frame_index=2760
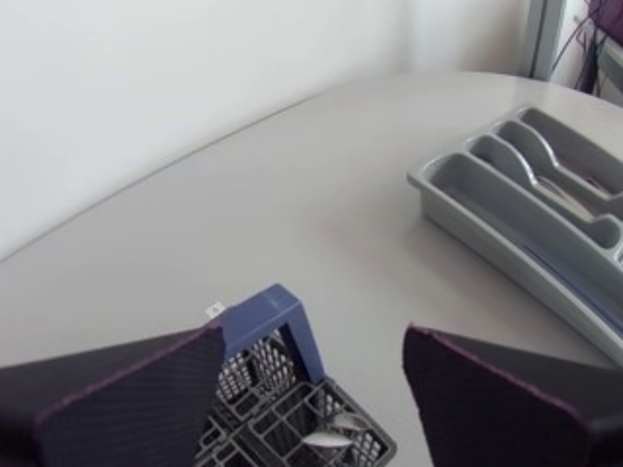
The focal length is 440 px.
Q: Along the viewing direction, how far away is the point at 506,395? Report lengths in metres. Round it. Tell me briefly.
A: The depth at the point at 506,395 is 0.06 m.
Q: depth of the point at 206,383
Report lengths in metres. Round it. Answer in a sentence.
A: The estimated depth of the point at 206,383 from the camera is 0.10 m.
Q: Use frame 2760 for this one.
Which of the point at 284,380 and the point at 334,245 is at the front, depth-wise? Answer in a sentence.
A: Weighing the point at 284,380 against the point at 334,245 for camera distance, the nearer is the point at 284,380.
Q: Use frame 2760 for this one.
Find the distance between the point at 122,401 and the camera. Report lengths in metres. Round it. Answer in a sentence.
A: The point at 122,401 appears at a camera distance of 0.06 m.
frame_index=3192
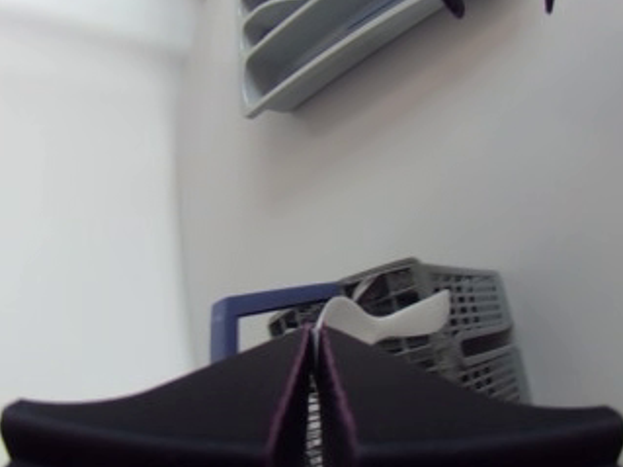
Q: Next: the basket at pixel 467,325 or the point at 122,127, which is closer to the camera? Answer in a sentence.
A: The basket at pixel 467,325 and the point at 122,127 differ in depth, and the closer of them is the basket at pixel 467,325.
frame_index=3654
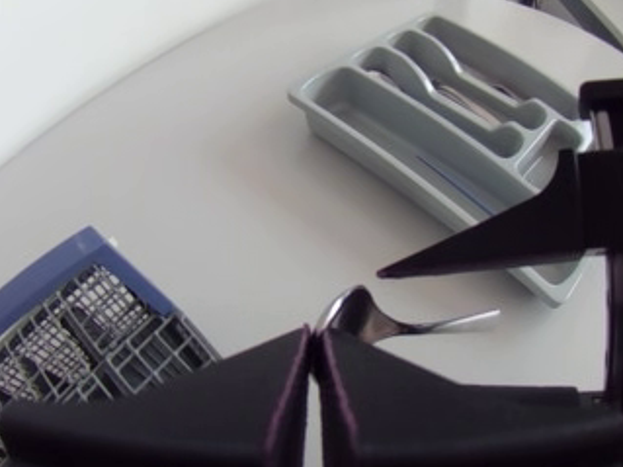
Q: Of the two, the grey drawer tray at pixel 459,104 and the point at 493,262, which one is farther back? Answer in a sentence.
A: Measured from the camera, the farther of the grey drawer tray at pixel 459,104 and the point at 493,262 is the grey drawer tray at pixel 459,104.
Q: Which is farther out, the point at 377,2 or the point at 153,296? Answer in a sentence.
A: Of the point at 377,2 and the point at 153,296, the camera is farther from the point at 377,2.
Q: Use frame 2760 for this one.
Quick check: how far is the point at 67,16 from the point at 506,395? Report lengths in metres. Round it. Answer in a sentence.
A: The Euclidean distance from the point at 67,16 to the point at 506,395 measures 0.56 m.
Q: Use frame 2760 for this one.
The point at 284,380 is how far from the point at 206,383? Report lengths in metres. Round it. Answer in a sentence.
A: As the crow flies, the point at 206,383 to the point at 284,380 is 0.17 m.
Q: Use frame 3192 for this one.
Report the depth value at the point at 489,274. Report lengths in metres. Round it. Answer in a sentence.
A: The camera sees the point at 489,274 at a depth of 0.32 m.
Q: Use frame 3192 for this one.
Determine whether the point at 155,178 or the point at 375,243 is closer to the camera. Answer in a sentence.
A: The nearer to the camera, of the point at 155,178 and the point at 375,243, is the point at 375,243.
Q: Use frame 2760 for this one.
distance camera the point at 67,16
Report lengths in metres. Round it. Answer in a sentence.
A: In camera coordinates, the point at 67,16 has a depth of 0.42 m.
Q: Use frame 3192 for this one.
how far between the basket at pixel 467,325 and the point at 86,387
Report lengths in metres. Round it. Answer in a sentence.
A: The Euclidean distance from the basket at pixel 467,325 to the point at 86,387 measures 0.55 m.
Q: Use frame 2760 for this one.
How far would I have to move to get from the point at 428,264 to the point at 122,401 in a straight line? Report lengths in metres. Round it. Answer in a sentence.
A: The Euclidean distance from the point at 428,264 to the point at 122,401 measures 0.44 m.
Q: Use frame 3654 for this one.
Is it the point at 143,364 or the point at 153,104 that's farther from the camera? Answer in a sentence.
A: Of the point at 143,364 and the point at 153,104, the more distant from the viewpoint is the point at 153,104.
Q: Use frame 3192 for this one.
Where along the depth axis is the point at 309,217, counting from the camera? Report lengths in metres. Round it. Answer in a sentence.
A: The distance between the lens and the point at 309,217 is 0.50 m.
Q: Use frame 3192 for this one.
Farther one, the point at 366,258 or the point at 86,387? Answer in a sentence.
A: Between the point at 86,387 and the point at 366,258, the one that lies farther from the camera is the point at 86,387.
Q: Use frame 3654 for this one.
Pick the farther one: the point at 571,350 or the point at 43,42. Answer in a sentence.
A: Of the point at 571,350 and the point at 43,42, the more distant from the viewpoint is the point at 43,42.
